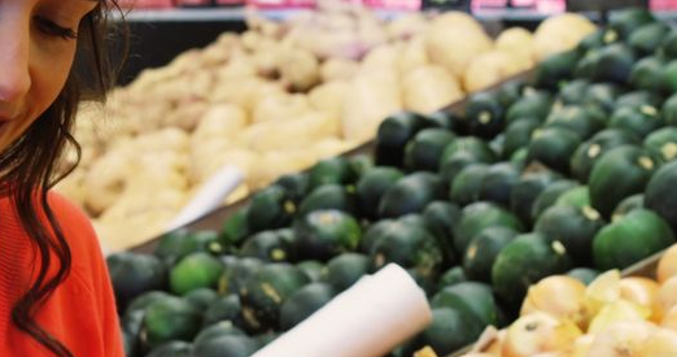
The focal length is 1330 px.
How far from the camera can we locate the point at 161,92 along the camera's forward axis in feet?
21.8

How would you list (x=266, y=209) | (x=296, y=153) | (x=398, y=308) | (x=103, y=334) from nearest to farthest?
(x=103, y=334)
(x=398, y=308)
(x=266, y=209)
(x=296, y=153)

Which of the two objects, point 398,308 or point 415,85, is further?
point 415,85

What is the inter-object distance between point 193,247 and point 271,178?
892 millimetres

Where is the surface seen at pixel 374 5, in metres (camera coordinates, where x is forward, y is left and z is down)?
(9.67, -0.25, -1.24)

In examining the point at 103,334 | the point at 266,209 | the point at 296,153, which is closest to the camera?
the point at 103,334

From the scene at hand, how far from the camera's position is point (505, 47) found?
18.2 feet

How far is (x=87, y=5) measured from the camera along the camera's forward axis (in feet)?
4.01

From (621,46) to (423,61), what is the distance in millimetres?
1344

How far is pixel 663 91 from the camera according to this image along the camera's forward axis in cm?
410

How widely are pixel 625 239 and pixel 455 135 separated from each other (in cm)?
139

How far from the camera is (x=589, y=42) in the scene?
15.8 ft

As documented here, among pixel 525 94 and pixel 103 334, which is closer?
pixel 103 334

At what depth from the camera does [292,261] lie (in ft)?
12.1

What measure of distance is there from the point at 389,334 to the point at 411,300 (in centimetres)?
9

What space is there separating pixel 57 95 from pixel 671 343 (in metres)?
1.06

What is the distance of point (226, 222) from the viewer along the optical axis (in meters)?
4.21

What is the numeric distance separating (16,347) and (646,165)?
2.29m

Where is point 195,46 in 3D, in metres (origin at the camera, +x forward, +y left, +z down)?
(7.93, 0.85, -0.78)

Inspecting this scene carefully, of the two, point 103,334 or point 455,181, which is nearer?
point 103,334

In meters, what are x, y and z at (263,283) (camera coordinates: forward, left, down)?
(3.28, 0.18, 0.26)

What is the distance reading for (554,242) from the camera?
314 cm

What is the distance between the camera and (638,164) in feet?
11.0
